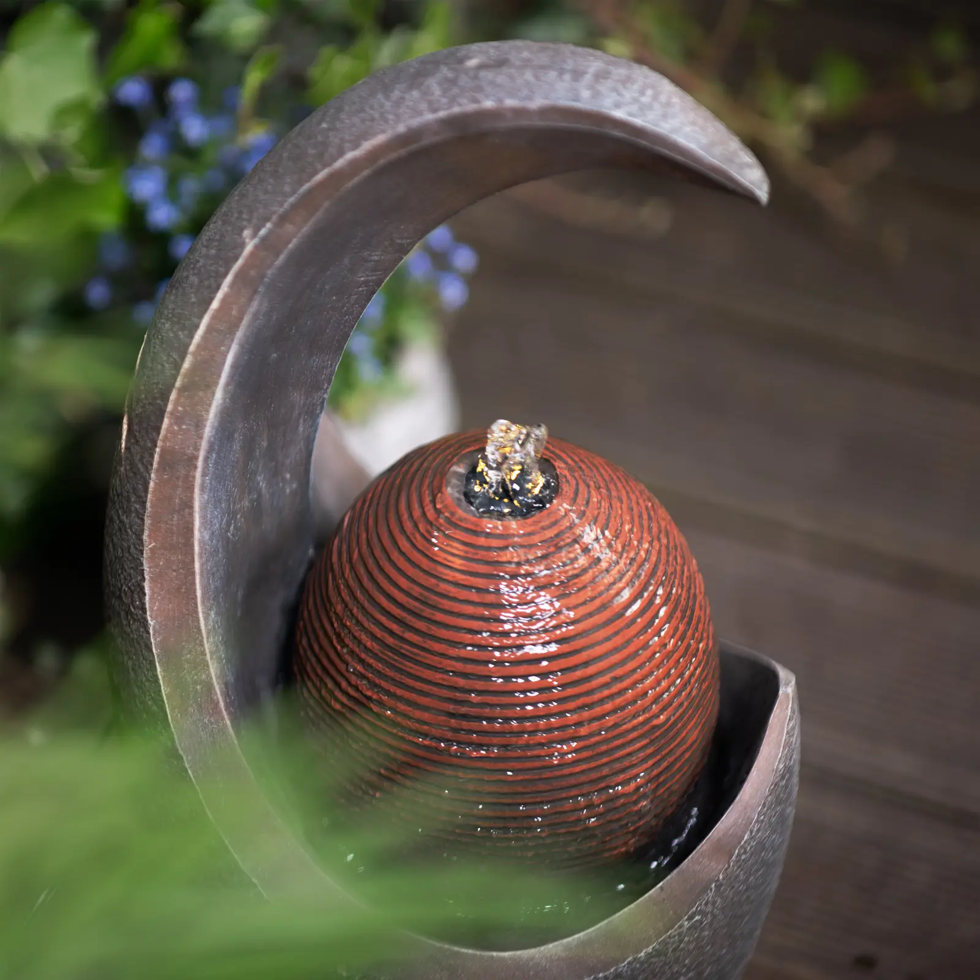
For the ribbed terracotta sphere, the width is 21 centimetres.
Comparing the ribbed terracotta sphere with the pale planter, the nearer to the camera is the ribbed terracotta sphere.
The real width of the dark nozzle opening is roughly 5 centimetres.
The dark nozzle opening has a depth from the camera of 82 centimetres.
